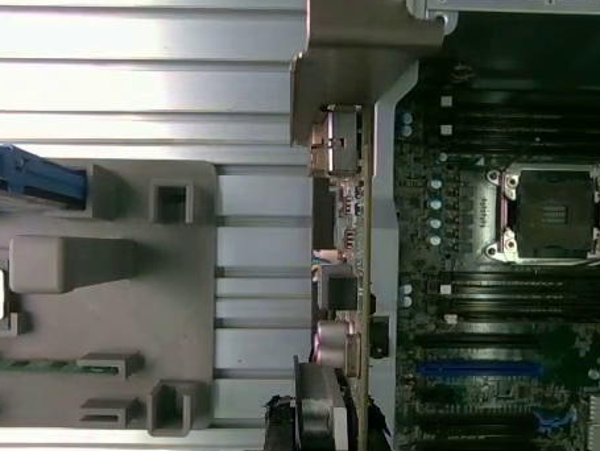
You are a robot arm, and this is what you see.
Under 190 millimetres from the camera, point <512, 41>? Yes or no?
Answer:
No
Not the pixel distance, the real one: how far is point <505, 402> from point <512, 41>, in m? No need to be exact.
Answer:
~0.26 metres
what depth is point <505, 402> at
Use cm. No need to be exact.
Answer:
~38 centimetres
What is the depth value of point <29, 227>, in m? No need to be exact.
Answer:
~0.39 metres
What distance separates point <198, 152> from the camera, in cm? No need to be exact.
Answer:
~41 centimetres
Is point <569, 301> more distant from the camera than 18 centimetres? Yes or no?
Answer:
Yes
